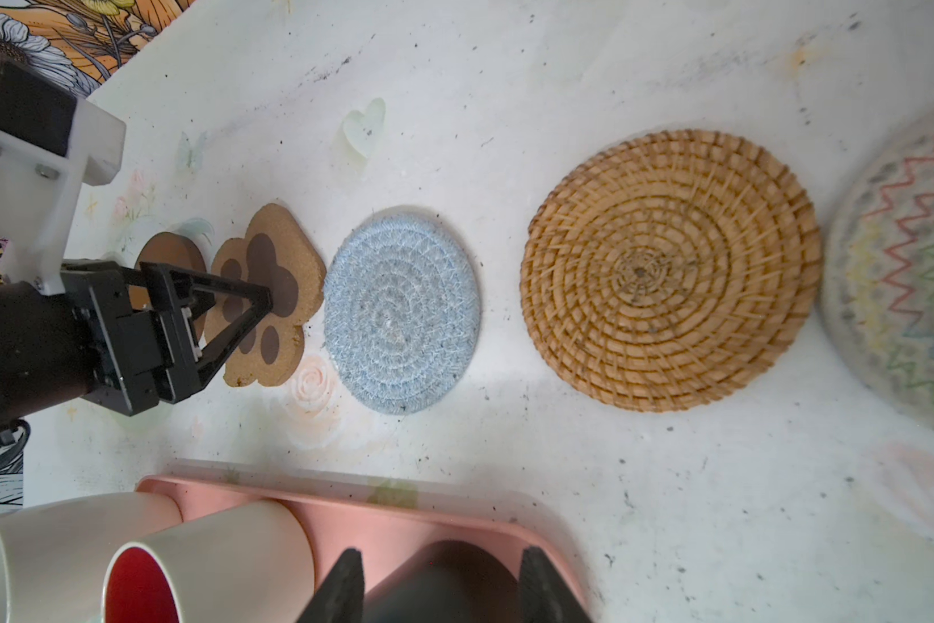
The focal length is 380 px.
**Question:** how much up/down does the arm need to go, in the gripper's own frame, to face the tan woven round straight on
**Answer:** 4.6 centimetres up

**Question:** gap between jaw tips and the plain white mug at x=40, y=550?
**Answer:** 29.4 centimetres

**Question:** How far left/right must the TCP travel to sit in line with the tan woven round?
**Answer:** 9.6 centimetres to the right

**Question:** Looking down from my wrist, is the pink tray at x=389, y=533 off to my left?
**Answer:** Yes

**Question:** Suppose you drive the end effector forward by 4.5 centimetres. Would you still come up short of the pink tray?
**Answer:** Yes

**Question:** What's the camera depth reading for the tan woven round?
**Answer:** 15.4 centimetres

